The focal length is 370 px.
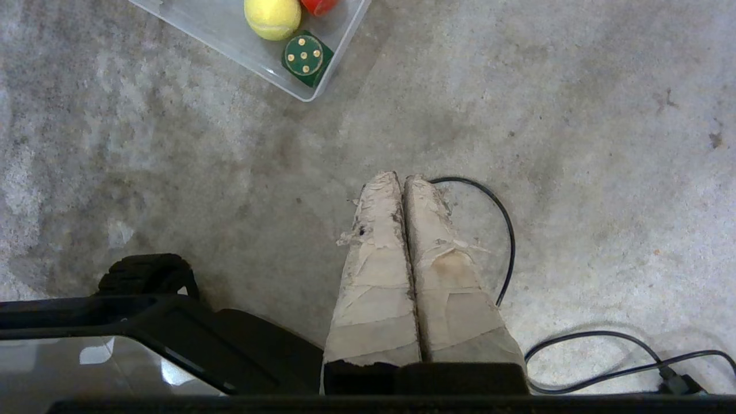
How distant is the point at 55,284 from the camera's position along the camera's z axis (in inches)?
21.99

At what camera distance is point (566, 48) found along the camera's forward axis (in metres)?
0.452

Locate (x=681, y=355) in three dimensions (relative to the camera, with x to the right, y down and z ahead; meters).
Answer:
(0.457, 0.213, 0.530)

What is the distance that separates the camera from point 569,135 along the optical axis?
1.546 ft

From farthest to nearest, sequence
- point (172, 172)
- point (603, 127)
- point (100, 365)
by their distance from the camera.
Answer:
point (172, 172)
point (603, 127)
point (100, 365)

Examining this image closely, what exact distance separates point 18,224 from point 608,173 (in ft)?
2.750

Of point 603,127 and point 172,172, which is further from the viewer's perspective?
point 172,172

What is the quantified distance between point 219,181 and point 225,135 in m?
0.064

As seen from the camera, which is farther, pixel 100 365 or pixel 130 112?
pixel 130 112

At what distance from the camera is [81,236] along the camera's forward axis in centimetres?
54.1

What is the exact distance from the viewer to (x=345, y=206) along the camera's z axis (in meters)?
0.508

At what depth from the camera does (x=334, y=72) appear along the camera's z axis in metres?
0.474

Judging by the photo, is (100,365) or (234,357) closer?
(100,365)

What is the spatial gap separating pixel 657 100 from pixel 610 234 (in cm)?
17.9

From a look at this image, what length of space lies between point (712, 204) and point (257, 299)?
641 mm

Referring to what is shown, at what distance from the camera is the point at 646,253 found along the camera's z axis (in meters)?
0.499

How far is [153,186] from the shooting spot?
51.9cm

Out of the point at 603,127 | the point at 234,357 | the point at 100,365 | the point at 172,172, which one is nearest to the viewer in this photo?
the point at 100,365

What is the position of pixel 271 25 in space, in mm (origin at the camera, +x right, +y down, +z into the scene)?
(-110, -210, 419)

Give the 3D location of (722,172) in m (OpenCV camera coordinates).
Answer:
(0.465, -0.048, 0.476)

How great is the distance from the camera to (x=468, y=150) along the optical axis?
0.482 metres

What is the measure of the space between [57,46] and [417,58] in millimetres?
480

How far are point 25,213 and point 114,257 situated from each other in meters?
0.144
